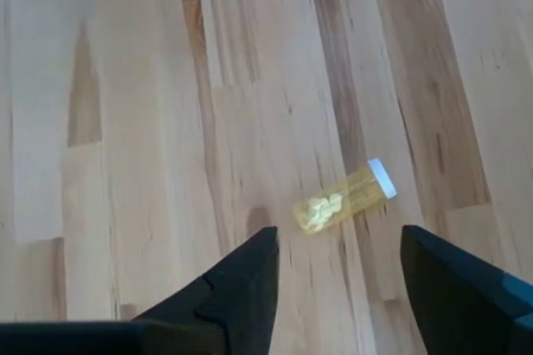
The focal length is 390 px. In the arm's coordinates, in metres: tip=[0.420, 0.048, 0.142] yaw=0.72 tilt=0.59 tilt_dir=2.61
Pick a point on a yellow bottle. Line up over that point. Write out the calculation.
Yellow bottle: pixel (366, 188)
Going straight down, the gripper lands at: (372, 247)
Offset right in the picture ≈ -0.003 m
Offset up in the picture ≈ 0.037 m
Picture right, in the arm's axes = (cos(yaw), sin(yaw)) = (cos(0.72), sin(0.72)) = (0.752, 0.659)
Picture up, in the arm's axes = (-sin(yaw), cos(yaw)) = (-0.659, 0.752)
Move = offset right × picture right + offset up × picture up = -0.003 × (0.752, 0.659) + 0.037 × (-0.659, 0.752) = (-0.027, 0.026) m
Goal = tip + move = (0.420, 0.048) + (-0.027, 0.026) = (0.393, 0.074) m
Length of the move = √((-0.027)² + 0.026²) = 0.037 m
Lined up before the move (within 0.02 m)? 0.037 ≥ 0.02, so no
